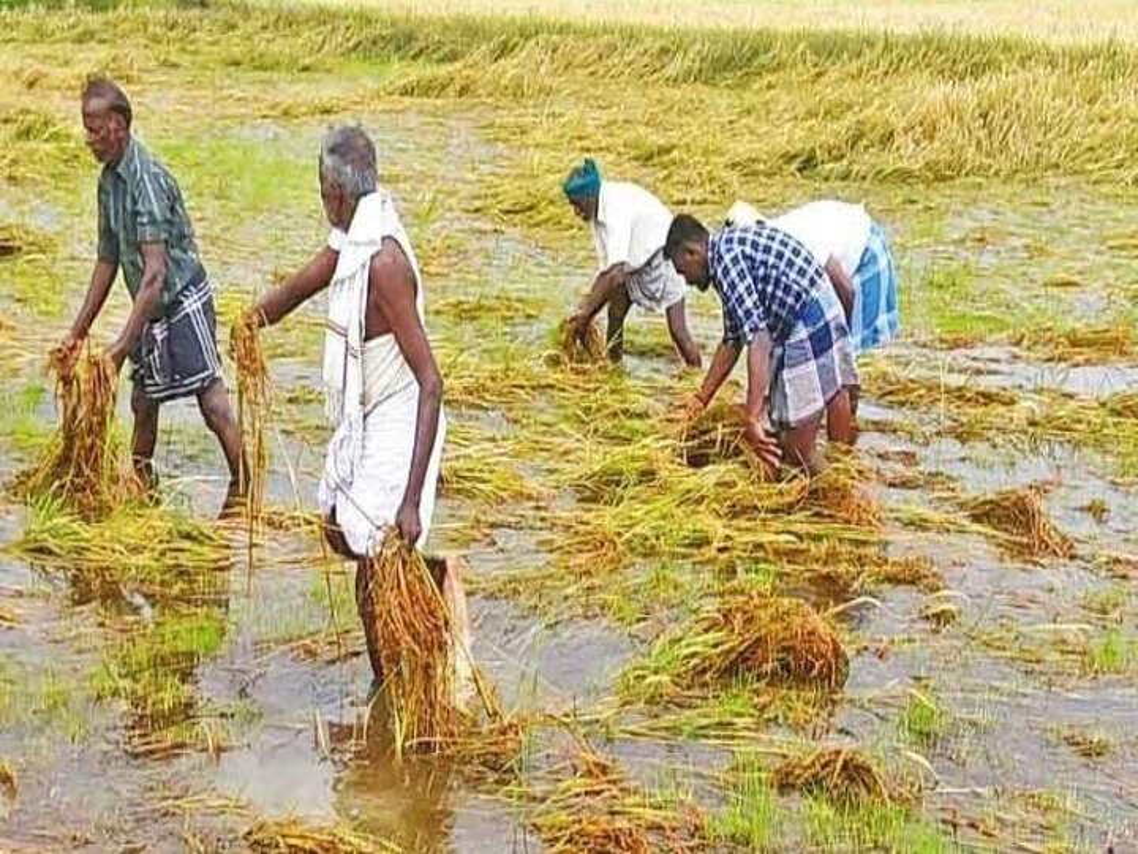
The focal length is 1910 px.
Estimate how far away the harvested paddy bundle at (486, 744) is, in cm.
468.8
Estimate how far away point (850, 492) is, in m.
6.609
